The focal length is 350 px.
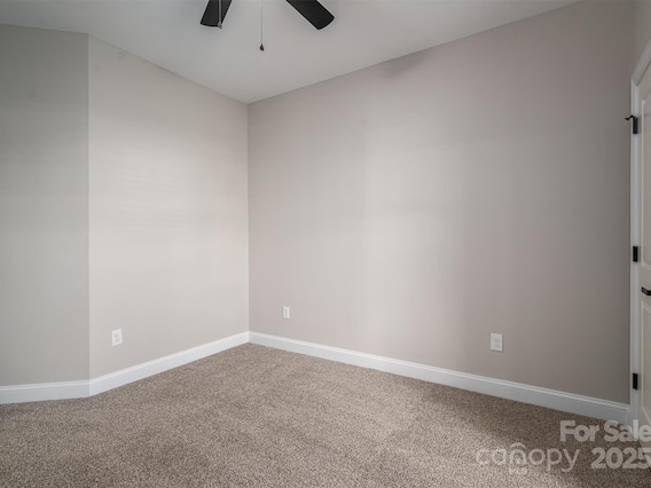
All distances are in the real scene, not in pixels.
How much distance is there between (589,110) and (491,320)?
60.4 inches

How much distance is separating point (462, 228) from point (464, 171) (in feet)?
1.44

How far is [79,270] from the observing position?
2543 mm

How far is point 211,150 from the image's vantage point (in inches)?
140

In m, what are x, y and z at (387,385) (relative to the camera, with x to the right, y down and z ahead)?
(0.50, 1.13, 2.81)

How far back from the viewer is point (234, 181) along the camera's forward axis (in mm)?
3823

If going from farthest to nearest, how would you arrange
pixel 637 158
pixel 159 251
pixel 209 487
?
pixel 159 251 → pixel 637 158 → pixel 209 487

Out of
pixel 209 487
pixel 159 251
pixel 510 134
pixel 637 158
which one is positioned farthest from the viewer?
pixel 159 251

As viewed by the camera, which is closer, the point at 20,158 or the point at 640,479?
the point at 640,479

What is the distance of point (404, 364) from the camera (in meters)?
3.01

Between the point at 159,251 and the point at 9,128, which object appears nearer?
the point at 9,128

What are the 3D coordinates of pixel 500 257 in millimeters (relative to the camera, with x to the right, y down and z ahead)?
(1277, 97, 2604)

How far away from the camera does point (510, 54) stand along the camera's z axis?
2.55 metres

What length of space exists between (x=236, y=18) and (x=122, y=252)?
199cm

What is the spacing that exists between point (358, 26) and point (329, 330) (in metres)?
2.60

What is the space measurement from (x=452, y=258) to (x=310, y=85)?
218 cm

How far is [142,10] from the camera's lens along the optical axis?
231cm

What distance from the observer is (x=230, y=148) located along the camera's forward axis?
377cm

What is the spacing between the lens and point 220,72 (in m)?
3.21

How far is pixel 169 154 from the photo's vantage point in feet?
10.4

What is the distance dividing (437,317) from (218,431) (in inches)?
71.4

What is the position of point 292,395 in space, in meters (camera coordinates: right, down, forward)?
(-0.25, 1.14, 2.60)

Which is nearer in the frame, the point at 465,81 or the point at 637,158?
the point at 637,158
